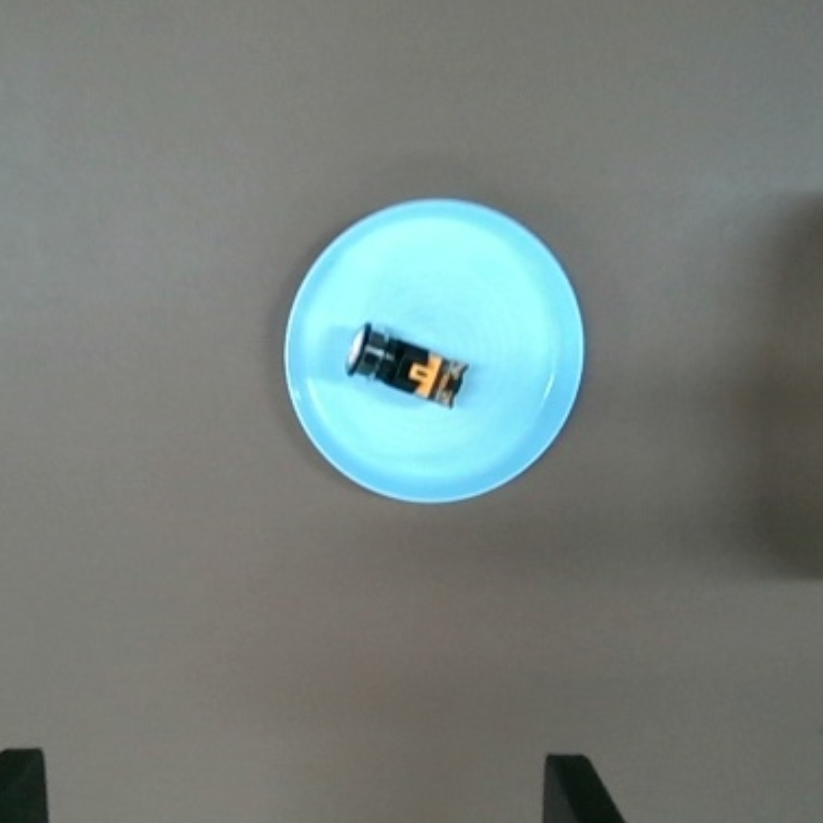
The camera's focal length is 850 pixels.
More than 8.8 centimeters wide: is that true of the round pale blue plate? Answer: yes
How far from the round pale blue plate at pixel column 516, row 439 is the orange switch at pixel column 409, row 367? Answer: ~9.3 centimeters
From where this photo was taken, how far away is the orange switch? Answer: ~50.5 centimeters
